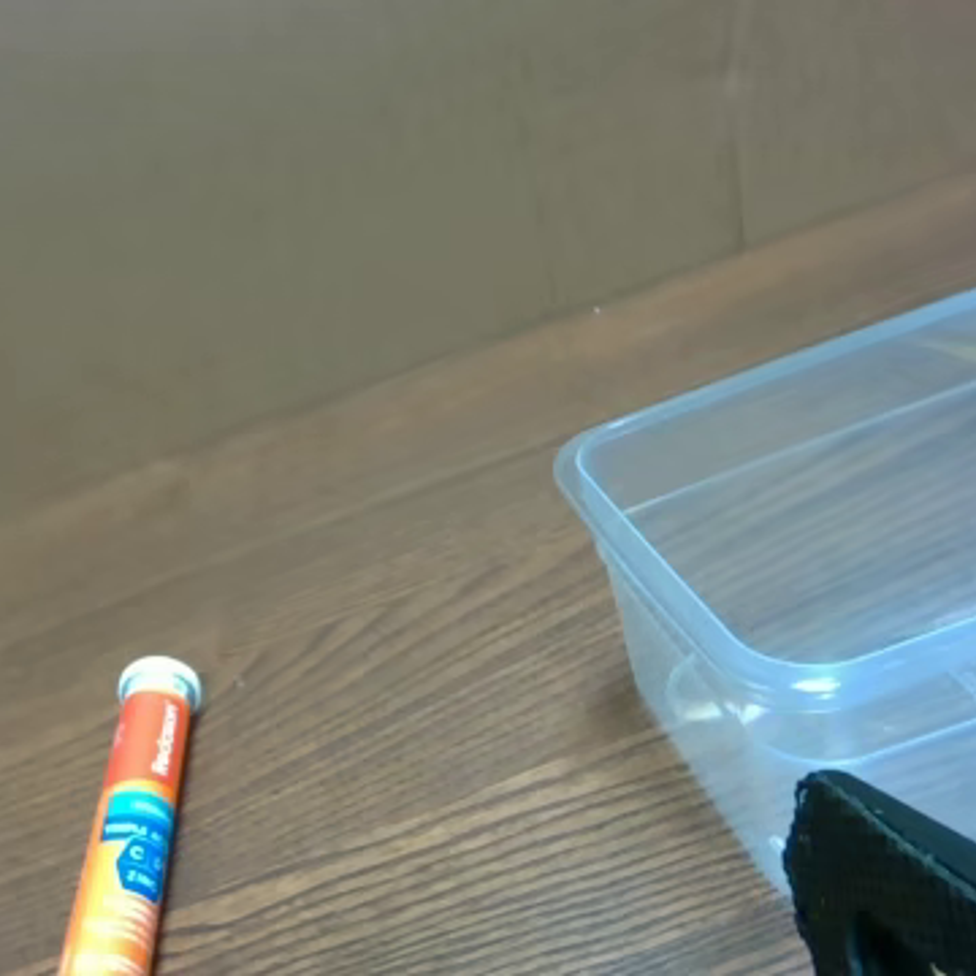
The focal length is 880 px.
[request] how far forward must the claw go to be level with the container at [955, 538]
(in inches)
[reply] ~8.9in
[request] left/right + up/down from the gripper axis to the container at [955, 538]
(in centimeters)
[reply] 22.7cm right and 9.2cm down
